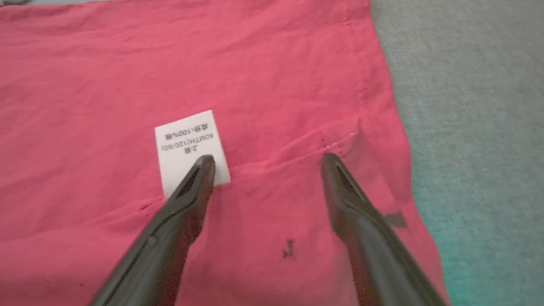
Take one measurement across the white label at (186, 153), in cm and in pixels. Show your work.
Real size ≈ 2.8 cm
Edges: (159, 161), (221, 145)
Size in the image = √((221 - 159)² + (161 - 145)²) = 64 px
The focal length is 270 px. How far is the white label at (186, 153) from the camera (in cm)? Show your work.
Depth = focal length · real size / size in the image = 270 · 2.8 / 64 = 11.8 cm
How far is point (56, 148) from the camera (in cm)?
13.0
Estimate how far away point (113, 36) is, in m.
0.173
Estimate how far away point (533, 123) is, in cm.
12.1
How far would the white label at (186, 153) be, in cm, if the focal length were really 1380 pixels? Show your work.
Depth = focal length · real size / size in the image = 1380 · 2.8 / 64 = 60.4 cm
